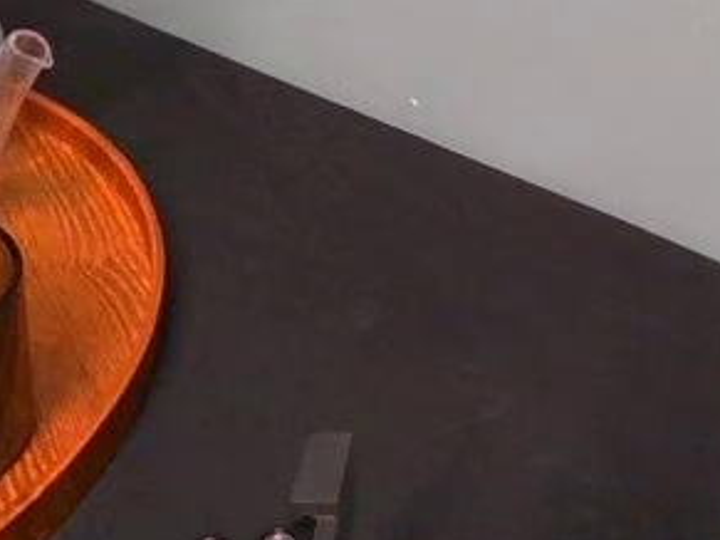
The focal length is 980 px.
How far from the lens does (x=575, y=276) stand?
411mm

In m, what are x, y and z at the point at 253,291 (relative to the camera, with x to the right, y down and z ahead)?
(-0.039, 0.007, 0.387)

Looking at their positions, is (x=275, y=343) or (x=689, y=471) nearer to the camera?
(x=689, y=471)

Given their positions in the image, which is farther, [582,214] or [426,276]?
[582,214]

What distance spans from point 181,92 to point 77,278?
162mm

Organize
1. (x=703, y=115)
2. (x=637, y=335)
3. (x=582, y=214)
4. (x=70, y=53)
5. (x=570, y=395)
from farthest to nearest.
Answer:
(x=70, y=53)
(x=582, y=214)
(x=703, y=115)
(x=637, y=335)
(x=570, y=395)

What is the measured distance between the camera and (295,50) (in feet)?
1.731

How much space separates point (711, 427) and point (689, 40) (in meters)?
0.167

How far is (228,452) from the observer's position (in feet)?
1.059

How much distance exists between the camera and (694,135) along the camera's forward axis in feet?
1.380

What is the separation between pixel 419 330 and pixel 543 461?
7.4cm

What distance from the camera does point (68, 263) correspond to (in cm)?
38.5

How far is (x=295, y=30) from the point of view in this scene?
52.2cm

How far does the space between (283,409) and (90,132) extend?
166 millimetres

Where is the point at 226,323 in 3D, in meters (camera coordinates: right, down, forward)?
(-0.047, 0.019, 0.371)

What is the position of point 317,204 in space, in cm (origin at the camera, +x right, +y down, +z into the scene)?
(-1.8, -2.9, 43.8)

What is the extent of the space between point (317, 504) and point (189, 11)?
0.440 m

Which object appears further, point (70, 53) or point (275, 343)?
point (70, 53)

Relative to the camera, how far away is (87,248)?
0.394 metres

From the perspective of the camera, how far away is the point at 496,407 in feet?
1.138

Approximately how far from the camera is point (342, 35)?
505mm

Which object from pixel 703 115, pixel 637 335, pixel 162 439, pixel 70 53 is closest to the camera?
pixel 162 439

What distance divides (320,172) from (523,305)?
12.3 cm
